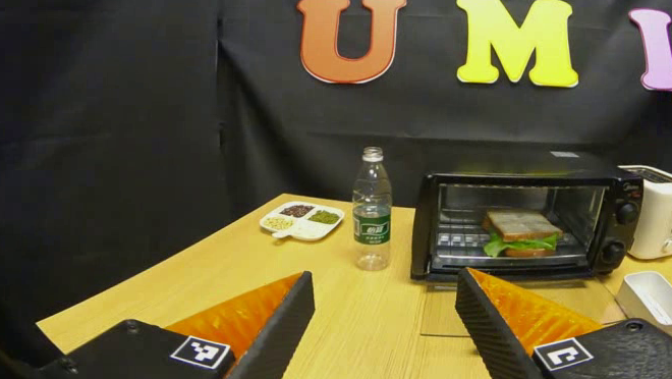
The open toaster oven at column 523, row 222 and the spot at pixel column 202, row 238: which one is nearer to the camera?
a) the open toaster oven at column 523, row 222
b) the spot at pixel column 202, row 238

a

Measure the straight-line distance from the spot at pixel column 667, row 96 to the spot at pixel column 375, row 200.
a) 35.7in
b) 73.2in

a

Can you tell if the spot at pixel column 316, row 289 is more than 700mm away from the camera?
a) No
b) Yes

a

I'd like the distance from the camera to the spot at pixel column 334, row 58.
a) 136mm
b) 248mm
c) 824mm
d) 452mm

c

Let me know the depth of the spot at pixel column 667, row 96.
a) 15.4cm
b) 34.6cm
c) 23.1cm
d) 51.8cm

d

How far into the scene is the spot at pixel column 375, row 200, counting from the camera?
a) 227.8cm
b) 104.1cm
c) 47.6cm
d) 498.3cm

c

